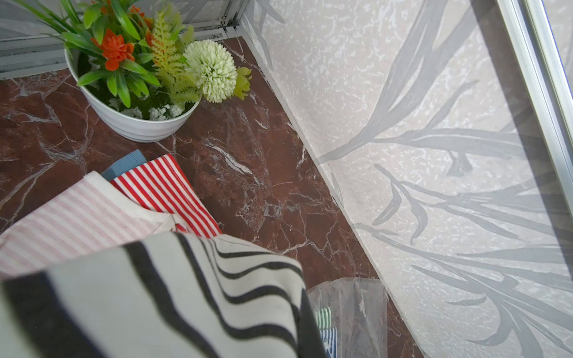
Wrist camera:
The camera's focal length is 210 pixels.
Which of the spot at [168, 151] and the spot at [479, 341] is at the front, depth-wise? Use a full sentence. Checking the spot at [168, 151] against the spot at [479, 341], the one with less depth is the spot at [168, 151].
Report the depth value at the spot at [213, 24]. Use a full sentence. The camera's distance to the spot at [213, 24] comes out to 19.1 inches.
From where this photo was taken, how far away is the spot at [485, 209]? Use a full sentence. The spot at [485, 209] appears at a camera distance of 14.7 inches.
